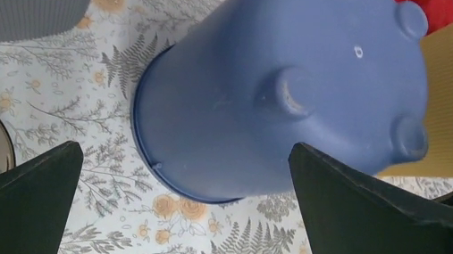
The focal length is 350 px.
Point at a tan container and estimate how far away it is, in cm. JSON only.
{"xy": [450, 49], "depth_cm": 45.1}
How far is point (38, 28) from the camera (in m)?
0.42
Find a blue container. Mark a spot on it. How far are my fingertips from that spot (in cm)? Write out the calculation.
Where the fingertips would meet: pixel (184, 149), depth ≈ 14.9 cm
Blue container: pixel (309, 58), depth ≈ 25.0 cm
Forward = object depth - fingertip depth = 25.0 - 14.9 = 10.1 cm
Right of the fingertips ≈ 8.7 cm
Down from the fingertips ≈ -5.3 cm
Distance = sqrt(forward^2 + right^2 + down^2) = sqrt(10.1^2 + 8.7^2 + (-5.3)^2) = 14.3 cm
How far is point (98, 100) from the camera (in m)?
0.46
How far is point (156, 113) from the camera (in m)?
0.40
